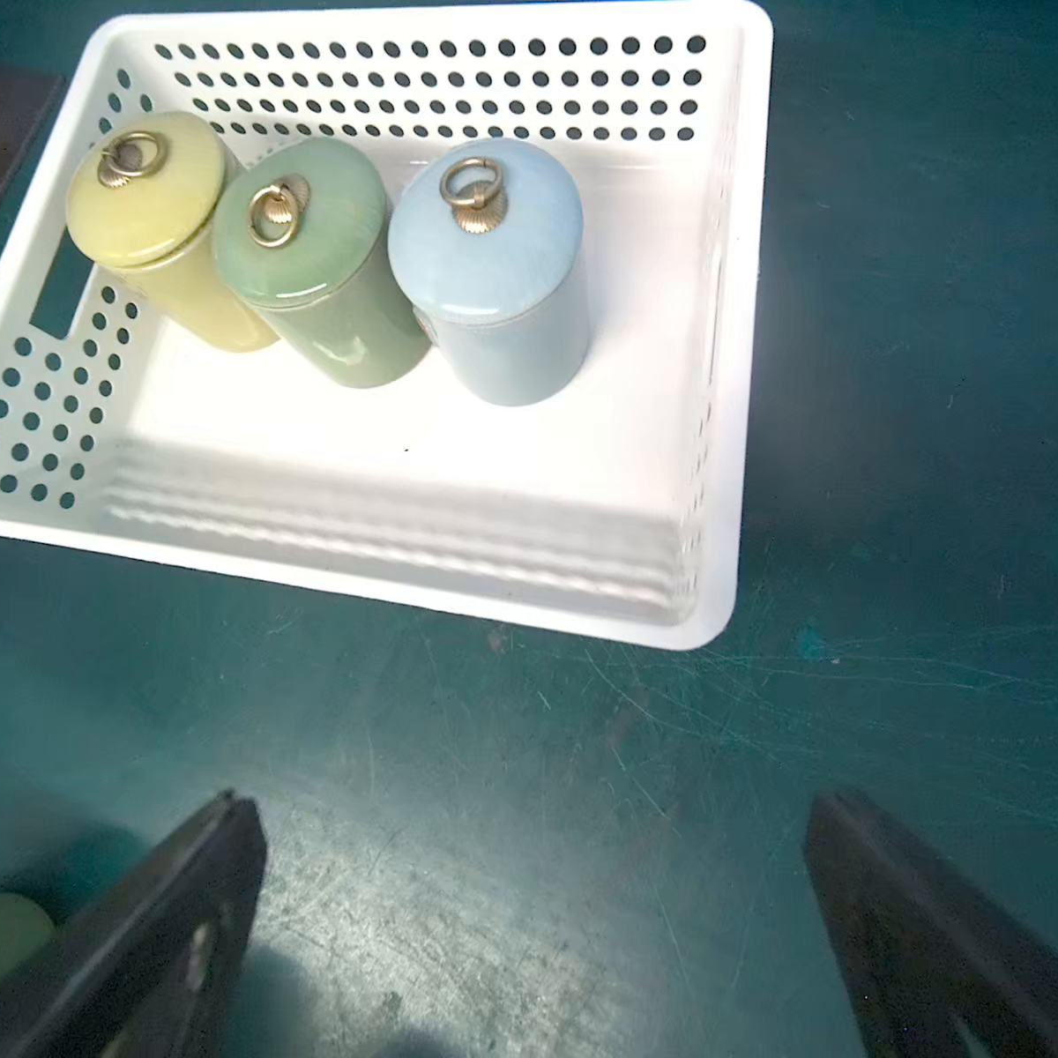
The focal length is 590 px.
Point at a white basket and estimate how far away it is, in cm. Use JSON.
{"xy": [561, 512], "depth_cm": 29.8}
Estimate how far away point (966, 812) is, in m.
0.244
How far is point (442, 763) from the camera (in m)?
0.278
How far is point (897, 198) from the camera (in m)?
0.312
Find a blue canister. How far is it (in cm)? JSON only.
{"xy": [484, 236], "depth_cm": 23.2}
